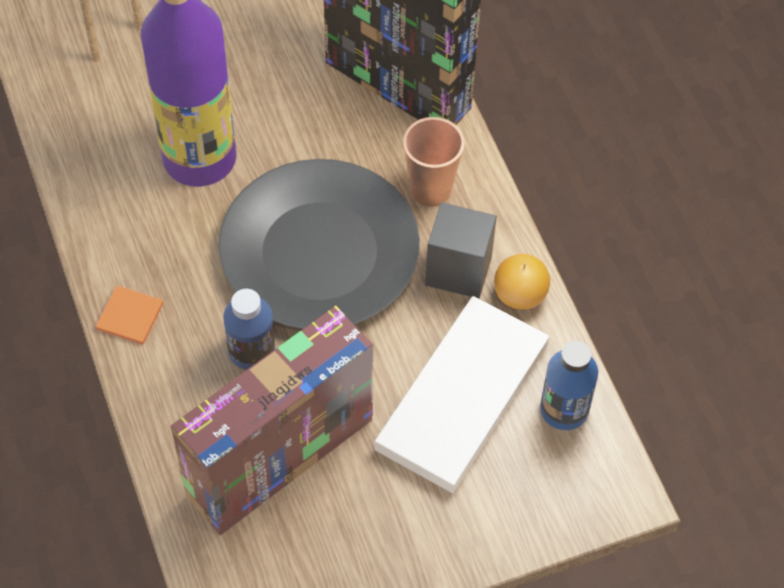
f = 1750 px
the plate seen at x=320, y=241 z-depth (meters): 2.01
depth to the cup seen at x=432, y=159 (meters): 2.05
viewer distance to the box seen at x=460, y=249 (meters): 1.91
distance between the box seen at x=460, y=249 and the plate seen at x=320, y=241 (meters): 0.19
